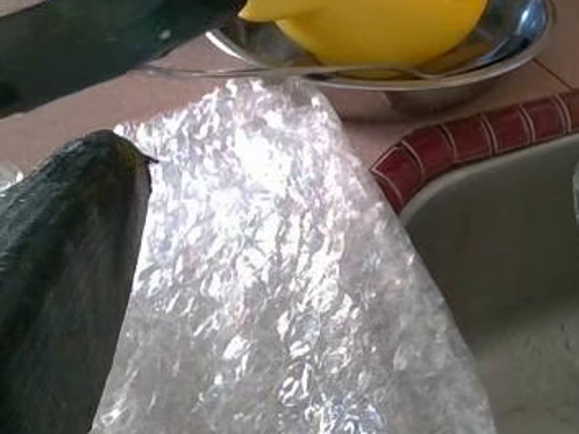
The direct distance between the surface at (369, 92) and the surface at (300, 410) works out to 13.8 cm.
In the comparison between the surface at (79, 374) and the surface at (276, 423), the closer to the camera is the surface at (79, 374).
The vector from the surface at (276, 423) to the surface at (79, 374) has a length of 7.6 cm.
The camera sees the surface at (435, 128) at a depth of 26.7 cm.
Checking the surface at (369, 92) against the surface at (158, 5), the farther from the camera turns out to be the surface at (369, 92).
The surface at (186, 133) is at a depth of 22.4 cm.
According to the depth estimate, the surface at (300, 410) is 14.5 cm from the camera.
